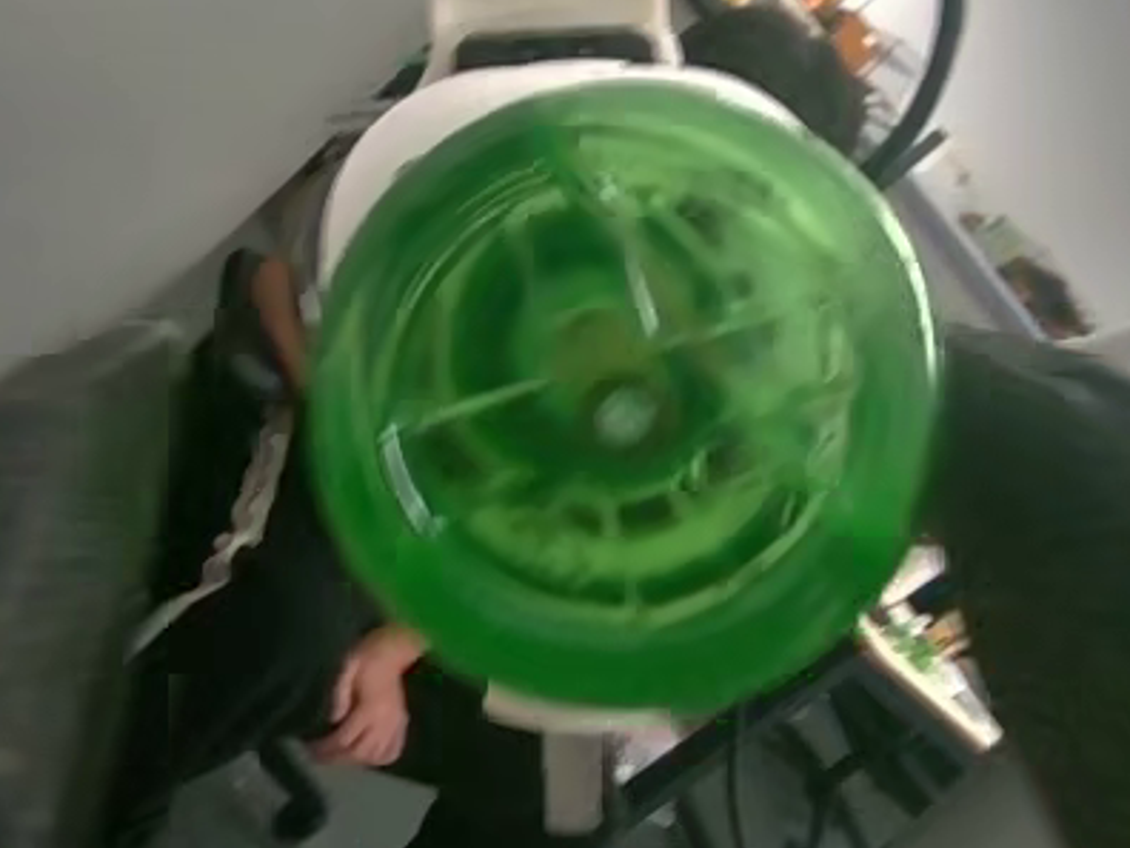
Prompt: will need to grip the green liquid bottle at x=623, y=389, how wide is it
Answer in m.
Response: Around 0.048 m across.

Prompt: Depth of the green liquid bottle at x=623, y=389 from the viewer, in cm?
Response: It's 9.2 cm away.

